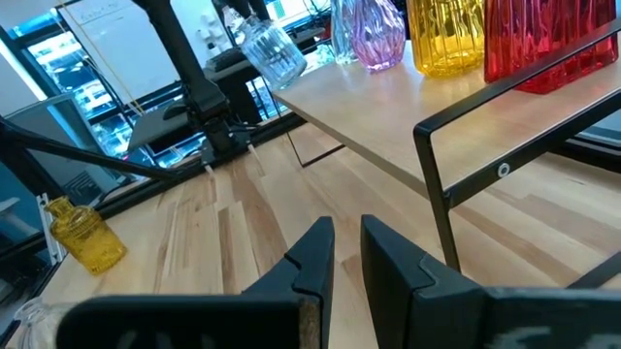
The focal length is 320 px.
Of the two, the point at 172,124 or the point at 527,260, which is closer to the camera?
the point at 527,260

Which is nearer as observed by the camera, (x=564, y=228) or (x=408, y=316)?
(x=408, y=316)

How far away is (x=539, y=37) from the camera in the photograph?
0.617ft

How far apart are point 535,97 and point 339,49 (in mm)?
313

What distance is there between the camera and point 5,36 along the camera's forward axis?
273.4 cm

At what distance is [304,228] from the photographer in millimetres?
411

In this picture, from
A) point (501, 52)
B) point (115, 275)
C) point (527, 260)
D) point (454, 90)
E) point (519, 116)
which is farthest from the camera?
point (115, 275)

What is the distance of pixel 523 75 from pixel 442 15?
0.128 m

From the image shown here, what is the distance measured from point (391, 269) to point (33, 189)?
0.812m

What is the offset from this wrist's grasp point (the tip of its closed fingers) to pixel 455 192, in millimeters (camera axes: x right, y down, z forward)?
(55, -10, 38)

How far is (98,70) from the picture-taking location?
2.889 meters

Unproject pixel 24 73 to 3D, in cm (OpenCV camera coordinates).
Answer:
(-264.4, -92.5, 282.1)

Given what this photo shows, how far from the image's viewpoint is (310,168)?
1.814ft

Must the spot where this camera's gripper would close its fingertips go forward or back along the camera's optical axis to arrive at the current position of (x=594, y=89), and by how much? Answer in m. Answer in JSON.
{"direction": "forward", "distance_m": 0.063}

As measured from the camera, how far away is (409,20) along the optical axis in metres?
0.267

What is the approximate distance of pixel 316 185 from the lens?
1.618 ft

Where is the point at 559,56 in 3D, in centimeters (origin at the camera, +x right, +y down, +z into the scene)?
(11.3, -5.5, 14.4)

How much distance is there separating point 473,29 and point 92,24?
3.452 metres

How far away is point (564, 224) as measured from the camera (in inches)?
10.94

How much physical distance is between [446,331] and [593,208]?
12.86 inches

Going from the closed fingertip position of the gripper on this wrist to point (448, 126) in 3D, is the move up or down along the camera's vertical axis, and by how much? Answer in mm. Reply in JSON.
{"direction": "up", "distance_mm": 49}

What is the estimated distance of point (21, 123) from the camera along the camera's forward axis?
1.361m

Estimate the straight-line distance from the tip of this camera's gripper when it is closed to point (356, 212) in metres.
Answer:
0.295

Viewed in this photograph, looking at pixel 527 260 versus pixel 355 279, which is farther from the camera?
pixel 355 279

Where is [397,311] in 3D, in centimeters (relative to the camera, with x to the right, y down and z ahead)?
(1.8, 3.0, 6.9)

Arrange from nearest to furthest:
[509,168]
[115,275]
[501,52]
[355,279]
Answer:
1. [509,168]
2. [501,52]
3. [355,279]
4. [115,275]

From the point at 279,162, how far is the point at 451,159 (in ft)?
1.577
